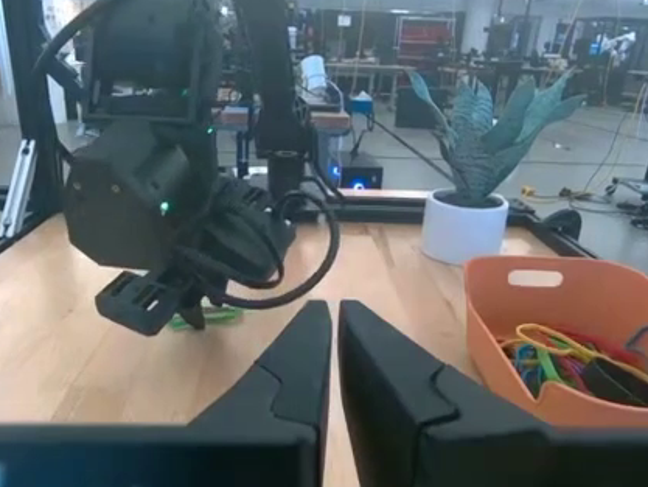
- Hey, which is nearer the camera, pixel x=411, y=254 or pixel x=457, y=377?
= pixel x=457, y=377
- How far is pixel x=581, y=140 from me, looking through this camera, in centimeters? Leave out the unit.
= 427
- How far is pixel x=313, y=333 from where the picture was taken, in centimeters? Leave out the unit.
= 9
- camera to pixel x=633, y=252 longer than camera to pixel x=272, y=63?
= Yes.
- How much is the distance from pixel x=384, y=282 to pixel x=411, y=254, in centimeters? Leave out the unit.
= 10
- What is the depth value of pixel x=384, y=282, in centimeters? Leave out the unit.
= 58
